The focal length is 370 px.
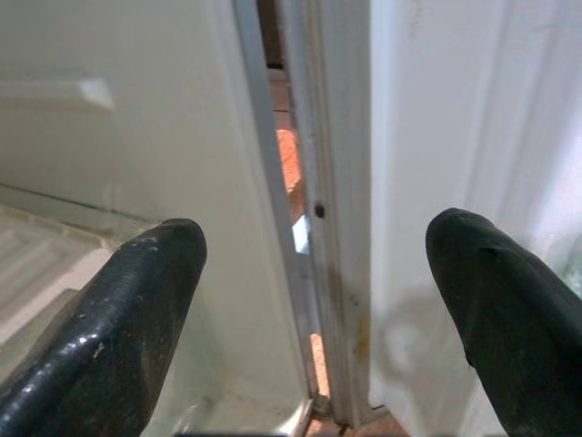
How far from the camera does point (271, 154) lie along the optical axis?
0.202 m

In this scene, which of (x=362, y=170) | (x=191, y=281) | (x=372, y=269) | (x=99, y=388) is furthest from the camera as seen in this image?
(x=372, y=269)

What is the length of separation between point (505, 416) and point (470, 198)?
0.503 ft

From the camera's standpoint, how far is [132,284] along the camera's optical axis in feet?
0.212

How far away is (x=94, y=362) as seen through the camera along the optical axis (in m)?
0.055

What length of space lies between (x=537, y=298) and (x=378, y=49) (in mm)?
127

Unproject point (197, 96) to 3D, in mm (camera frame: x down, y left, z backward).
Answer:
(-62, 49, -189)

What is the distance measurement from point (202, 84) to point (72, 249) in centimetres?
12.4

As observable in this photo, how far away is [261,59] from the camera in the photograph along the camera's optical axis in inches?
6.71

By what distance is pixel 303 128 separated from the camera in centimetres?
18.6

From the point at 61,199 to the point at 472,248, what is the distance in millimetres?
304

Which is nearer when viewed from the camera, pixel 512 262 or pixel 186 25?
pixel 512 262

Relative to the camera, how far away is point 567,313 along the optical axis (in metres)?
0.059

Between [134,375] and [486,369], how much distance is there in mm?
68

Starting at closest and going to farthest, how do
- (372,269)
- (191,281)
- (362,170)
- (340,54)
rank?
(191,281)
(340,54)
(362,170)
(372,269)

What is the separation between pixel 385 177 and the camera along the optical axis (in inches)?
7.74

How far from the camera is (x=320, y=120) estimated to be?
180 mm

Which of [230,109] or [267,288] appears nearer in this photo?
[230,109]

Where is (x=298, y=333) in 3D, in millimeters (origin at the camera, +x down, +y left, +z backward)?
(95, -5, -308)

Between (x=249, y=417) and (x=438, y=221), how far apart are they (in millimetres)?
342

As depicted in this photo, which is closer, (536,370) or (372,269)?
(536,370)

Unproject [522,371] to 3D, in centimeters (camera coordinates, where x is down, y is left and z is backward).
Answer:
(2.7, -4.1, -6.5)

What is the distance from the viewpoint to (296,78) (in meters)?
0.171
